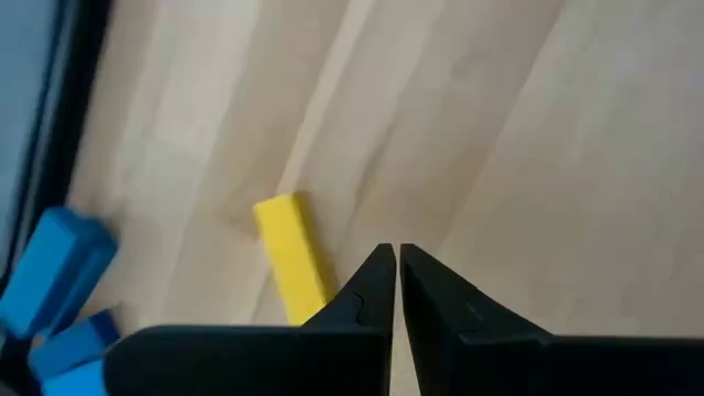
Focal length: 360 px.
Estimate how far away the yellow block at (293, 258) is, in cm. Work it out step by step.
True span ≈ 2.6 cm
Edges: (272, 265), (317, 251)
Span in pixels = sqrt((317 - 272)^2 + (265 - 251)^2) = 47 px
Distance from the camera = focal length * true span / span in pixels = 360 * 2.6 / 47 = 19.9 cm
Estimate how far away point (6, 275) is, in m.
0.245
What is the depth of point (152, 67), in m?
0.212
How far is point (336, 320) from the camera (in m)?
0.061
